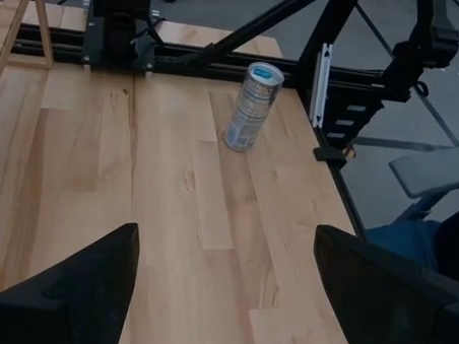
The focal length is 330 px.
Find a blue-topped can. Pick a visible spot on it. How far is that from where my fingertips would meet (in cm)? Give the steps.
Where the fingertips would meet: pixel (235, 243), depth ≈ 11.0 cm
Blue-topped can: pixel (253, 106), depth ≈ 46.9 cm
Forward = object depth - fingertip depth = 46.9 - 11.0 = 35.9 cm
Right of the fingertips ≈ 5.8 cm
Down from the fingertips ≈ -13.3 cm
Distance = sqrt(forward^2 + right^2 + down^2) = sqrt(35.9^2 + 5.8^2 + (-13.3)^2) = 38.7 cm
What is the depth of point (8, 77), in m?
0.524
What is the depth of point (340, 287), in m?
0.092
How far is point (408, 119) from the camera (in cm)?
232.6
